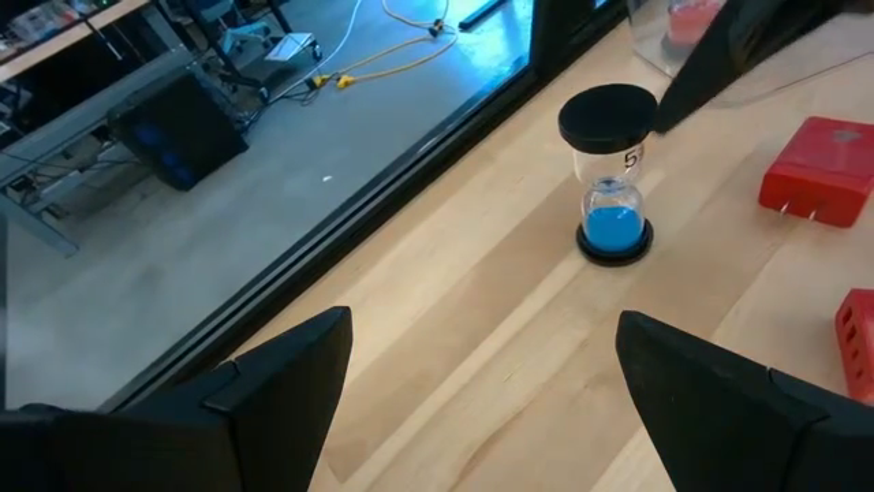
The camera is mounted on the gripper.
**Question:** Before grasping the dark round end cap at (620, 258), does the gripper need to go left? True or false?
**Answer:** false

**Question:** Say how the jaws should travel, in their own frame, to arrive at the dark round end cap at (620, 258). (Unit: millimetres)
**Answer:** right by 99 millimetres, down by 41 millimetres and forward by 155 millimetres

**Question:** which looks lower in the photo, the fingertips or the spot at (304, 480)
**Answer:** the spot at (304, 480)

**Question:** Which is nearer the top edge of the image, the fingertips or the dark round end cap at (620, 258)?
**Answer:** the dark round end cap at (620, 258)

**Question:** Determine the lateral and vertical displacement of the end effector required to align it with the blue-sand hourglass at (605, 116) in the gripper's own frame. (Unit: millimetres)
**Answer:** right by 69 millimetres and up by 43 millimetres

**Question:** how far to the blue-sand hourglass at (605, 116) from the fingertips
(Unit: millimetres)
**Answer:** roughly 150 millimetres

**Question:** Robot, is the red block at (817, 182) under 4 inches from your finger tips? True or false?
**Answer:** false

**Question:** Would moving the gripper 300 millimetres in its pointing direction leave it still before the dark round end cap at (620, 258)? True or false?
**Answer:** false

